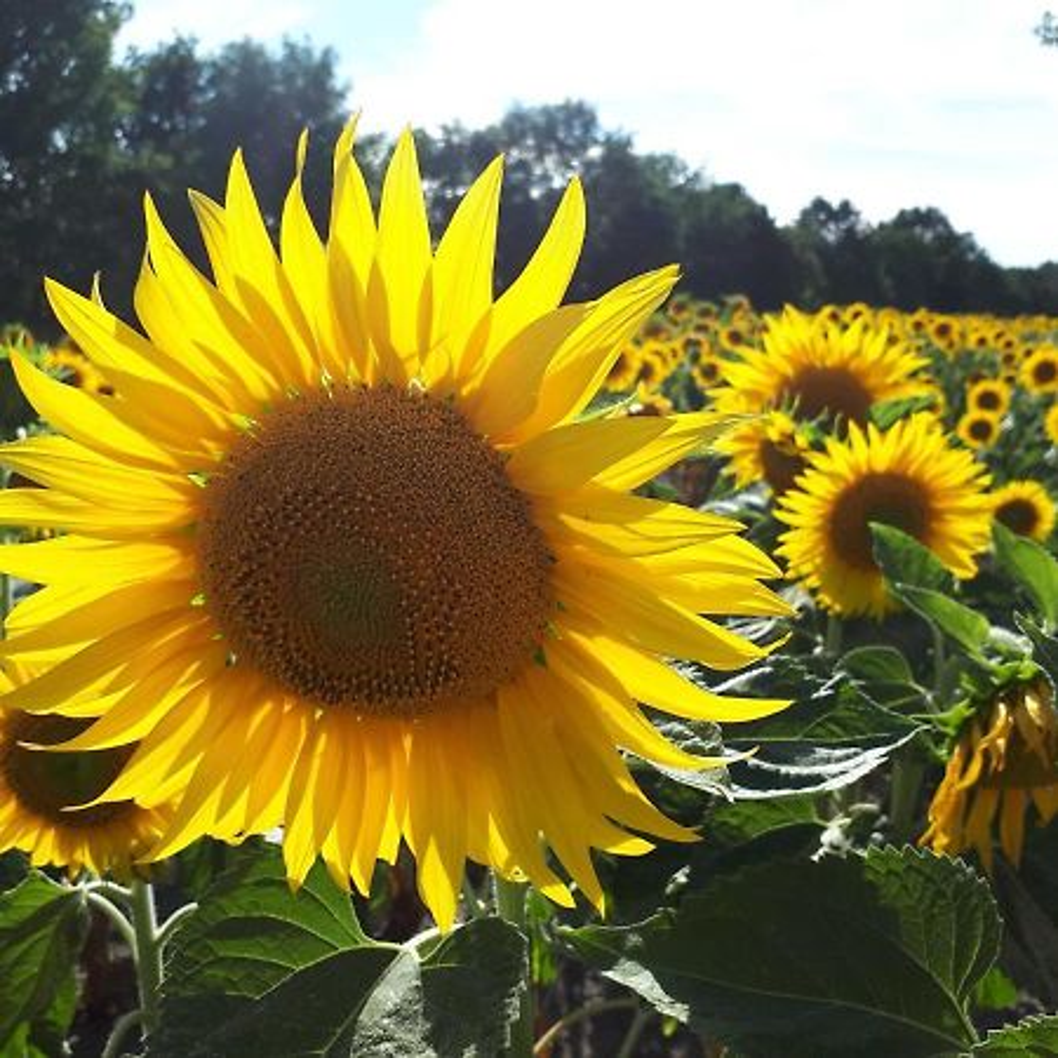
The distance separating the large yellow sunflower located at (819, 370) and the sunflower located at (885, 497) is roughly 0.47 metres.
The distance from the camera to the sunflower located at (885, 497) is 2.12 metres.
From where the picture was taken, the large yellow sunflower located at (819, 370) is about 2.57 metres away.
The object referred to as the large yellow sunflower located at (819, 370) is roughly 0.23 metres long.
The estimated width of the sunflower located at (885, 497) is 0.20 metres.
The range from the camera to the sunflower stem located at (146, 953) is 1.61 metres.
